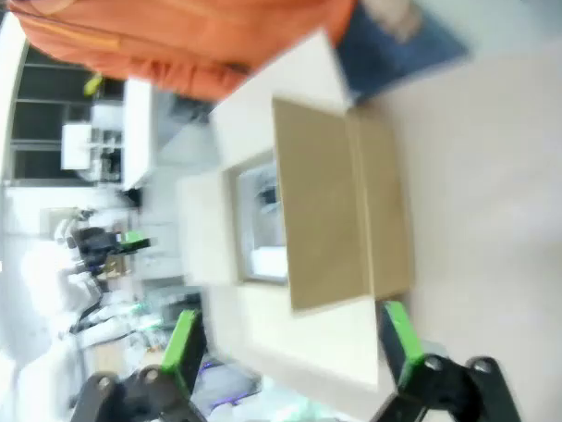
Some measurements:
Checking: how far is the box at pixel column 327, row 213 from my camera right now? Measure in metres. ~0.378 m
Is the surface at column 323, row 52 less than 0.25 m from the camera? no
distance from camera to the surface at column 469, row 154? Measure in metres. ~0.380 m
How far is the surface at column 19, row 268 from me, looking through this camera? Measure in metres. ~3.932 m
